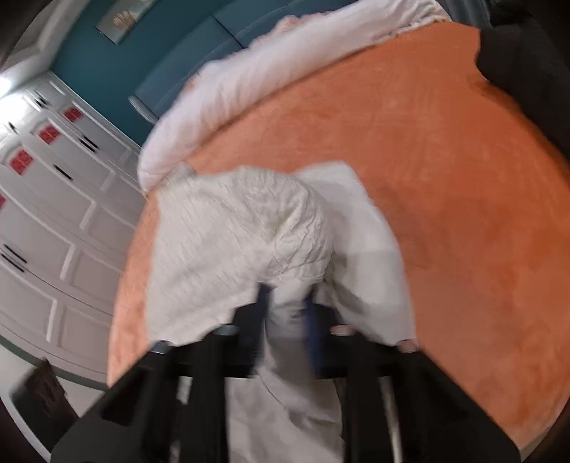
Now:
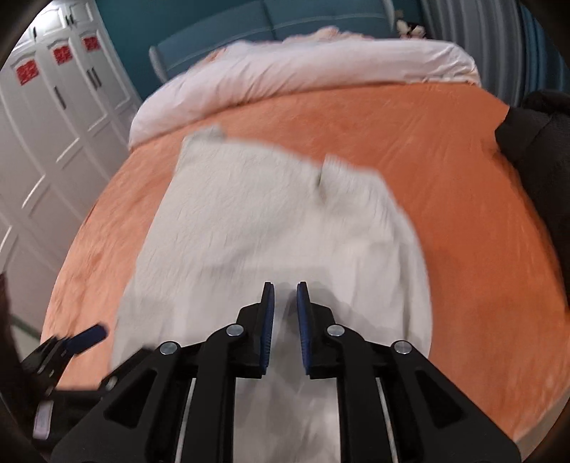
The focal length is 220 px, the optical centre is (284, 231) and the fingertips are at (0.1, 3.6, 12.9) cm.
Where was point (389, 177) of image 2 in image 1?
[378, 151]
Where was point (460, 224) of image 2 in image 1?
[462, 180]
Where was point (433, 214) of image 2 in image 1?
[432, 175]
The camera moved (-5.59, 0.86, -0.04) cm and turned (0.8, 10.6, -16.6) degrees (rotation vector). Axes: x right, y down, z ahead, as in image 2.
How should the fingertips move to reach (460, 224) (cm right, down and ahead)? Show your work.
Same point in image 1: (462, 180)
Lens distortion: too large to triangulate
Estimated depth: about 20.9 cm
Right of the camera: about 22.0 cm
Down from the camera: about -0.8 cm
From the fingertips = (right, down, depth) - fingertips = (22.0, -0.8, 20.9) - (0.1, 3.6, 12.9) = (21.9, -4.4, 8.0) cm
Between the fingers? no
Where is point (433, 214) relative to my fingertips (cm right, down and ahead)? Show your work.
Same point in image 1: (432, 175)
Lens distortion: too large to triangulate
Estimated depth: about 23.2 cm
Right of the camera: about 19.0 cm
Down from the camera: about -2.1 cm
From the fingertips = (right, down, depth) - fingertips = (19.0, -2.1, 23.2) - (0.1, 3.6, 12.9) = (18.9, -5.7, 10.3) cm
Between the fingers? no
